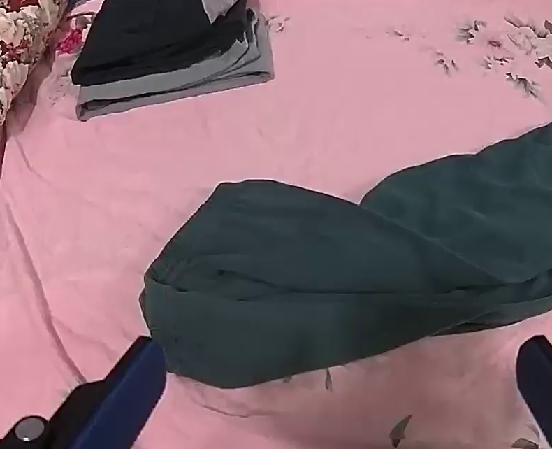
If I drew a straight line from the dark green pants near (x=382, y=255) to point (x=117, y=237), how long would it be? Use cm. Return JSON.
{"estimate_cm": 24.6}

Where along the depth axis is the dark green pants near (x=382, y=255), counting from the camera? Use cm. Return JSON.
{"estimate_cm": 33.3}

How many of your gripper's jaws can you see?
You can see two gripper jaws.

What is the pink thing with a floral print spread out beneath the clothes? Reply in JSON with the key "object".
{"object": "bed sheet"}

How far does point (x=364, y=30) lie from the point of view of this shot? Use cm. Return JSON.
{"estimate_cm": 52.9}

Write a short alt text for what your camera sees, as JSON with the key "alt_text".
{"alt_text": "A loosely laid garment and a stack of folded clothes on a floral bed sheet, with two gripper jaws at the lower edges."}

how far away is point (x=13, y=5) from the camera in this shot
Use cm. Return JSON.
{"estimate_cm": 47.6}

